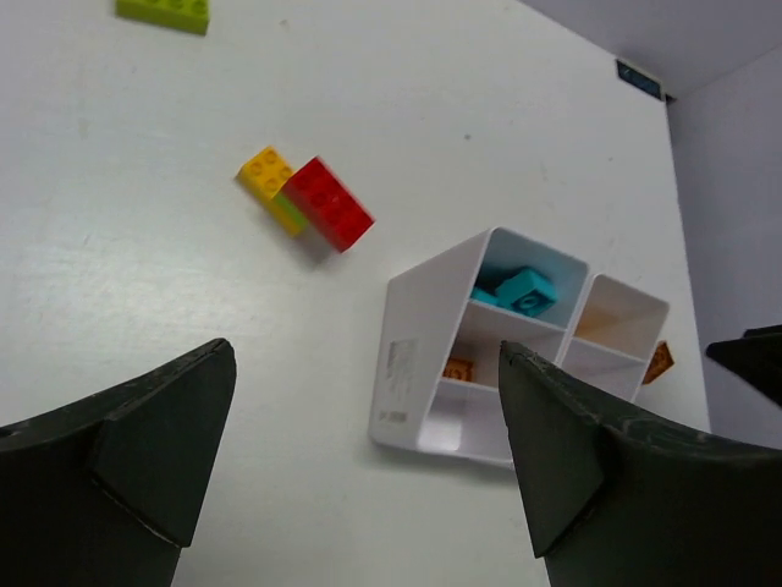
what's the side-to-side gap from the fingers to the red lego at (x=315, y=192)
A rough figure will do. It comes to 4 centimeters to the left.
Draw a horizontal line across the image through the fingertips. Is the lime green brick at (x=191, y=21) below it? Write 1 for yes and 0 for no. 0.
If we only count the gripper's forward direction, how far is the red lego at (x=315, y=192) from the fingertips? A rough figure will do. It's 19 centimeters.
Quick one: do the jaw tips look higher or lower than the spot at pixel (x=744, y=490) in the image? The jaw tips are higher in the image.
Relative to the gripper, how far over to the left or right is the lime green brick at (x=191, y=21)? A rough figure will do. Something like 14 centimeters to the left.
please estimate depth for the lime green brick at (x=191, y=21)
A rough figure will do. Roughly 36 centimeters.
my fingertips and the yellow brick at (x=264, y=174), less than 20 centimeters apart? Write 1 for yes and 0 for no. 0
